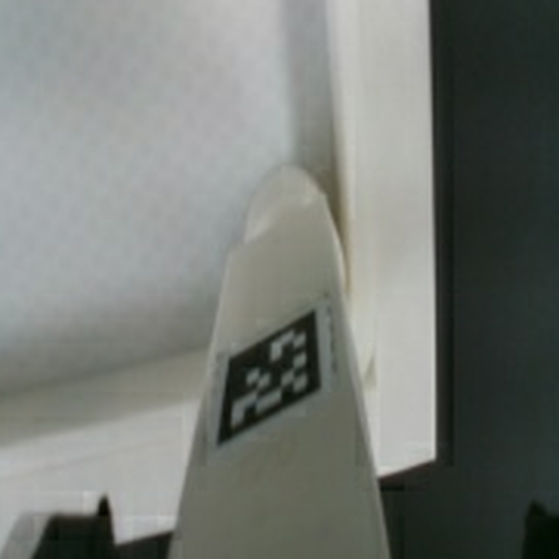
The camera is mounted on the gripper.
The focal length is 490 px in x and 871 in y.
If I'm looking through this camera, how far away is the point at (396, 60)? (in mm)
Depth: 148 mm.
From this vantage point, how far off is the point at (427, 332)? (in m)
0.165 m or so.
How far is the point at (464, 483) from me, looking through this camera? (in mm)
About 210 mm.
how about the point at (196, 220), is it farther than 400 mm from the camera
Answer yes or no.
No.
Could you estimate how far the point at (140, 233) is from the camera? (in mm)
It's about 183 mm away.
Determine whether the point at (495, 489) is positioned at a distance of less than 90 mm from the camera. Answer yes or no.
No.
